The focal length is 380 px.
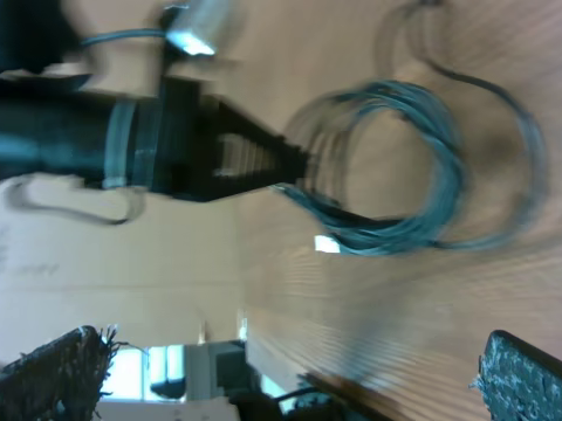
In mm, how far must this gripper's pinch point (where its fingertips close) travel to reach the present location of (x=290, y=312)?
615

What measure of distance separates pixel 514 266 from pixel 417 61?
8.56 inches

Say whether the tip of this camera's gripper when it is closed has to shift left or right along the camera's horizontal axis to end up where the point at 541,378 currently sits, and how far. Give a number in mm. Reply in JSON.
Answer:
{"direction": "right", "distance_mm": 45}

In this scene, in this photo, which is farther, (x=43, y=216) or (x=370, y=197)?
(x=43, y=216)

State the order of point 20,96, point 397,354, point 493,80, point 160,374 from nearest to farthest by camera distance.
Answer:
point 20,96, point 493,80, point 397,354, point 160,374

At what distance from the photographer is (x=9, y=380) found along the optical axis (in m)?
0.068

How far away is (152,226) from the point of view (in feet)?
3.237

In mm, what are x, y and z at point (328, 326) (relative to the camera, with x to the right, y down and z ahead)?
(70, 170, 552)

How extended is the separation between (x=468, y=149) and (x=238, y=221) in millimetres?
811

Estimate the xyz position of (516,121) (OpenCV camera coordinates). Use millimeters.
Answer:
(173, -66, 268)

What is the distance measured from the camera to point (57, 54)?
206 mm

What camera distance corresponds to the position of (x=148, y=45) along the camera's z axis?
3.380 feet

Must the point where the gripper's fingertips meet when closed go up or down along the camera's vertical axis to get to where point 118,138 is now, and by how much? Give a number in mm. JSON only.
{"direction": "up", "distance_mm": 74}

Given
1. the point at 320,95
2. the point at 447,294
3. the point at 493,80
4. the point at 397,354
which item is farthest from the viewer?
the point at 320,95

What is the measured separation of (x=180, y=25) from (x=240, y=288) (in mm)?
878

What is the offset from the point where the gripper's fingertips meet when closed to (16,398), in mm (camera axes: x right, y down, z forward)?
(-49, -3, -29)

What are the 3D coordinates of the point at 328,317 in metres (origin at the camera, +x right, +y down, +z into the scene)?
(0.070, 0.156, 0.552)

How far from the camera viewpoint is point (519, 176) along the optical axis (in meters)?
0.266

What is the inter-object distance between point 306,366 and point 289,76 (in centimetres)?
51.3

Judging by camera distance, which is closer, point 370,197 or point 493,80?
point 493,80

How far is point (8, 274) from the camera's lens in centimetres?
86.6

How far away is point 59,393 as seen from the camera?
76mm

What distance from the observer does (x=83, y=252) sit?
0.921 m

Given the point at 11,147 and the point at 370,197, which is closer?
the point at 11,147

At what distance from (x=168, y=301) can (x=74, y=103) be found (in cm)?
82.5

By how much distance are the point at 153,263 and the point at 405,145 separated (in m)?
0.763

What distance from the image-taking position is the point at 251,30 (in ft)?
3.063
